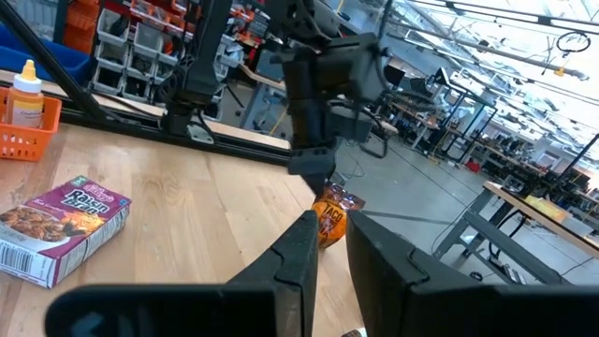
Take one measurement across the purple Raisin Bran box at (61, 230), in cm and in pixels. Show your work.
Actual span ≈ 8.3 cm
Opposite edges: (34, 198), (85, 259)
Apparent span = √((85 - 34)² + (259 - 198)²) = 80 px
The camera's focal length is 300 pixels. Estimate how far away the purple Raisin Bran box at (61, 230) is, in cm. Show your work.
Depth = focal length · actual span / apparent span = 300 · 8.3 / 80 = 31.1 cm
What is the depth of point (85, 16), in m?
2.044
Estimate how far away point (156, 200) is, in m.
0.458
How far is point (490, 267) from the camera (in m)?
2.623
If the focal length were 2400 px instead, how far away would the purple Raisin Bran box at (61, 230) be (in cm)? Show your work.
Depth = focal length · actual span / apparent span = 2400 · 8.3 / 80 = 249.0 cm
